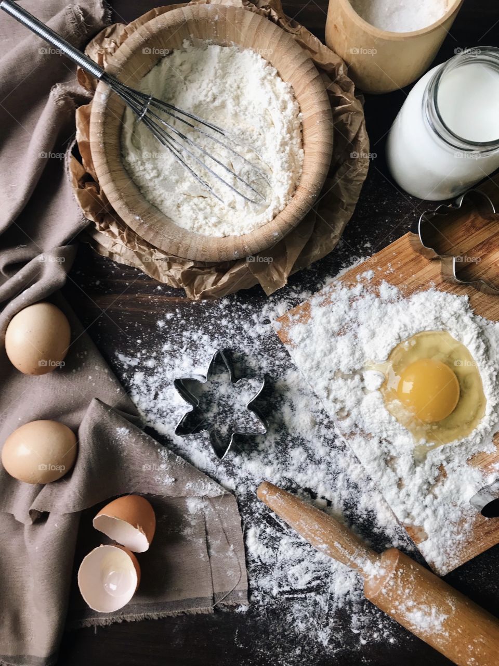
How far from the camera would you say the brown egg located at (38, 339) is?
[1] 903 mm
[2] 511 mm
[2]
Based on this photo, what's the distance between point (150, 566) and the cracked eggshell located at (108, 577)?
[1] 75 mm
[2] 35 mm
[2]
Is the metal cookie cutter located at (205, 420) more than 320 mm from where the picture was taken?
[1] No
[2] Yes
[2]
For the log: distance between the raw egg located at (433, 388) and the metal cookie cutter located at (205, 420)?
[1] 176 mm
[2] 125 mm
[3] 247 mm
[1]
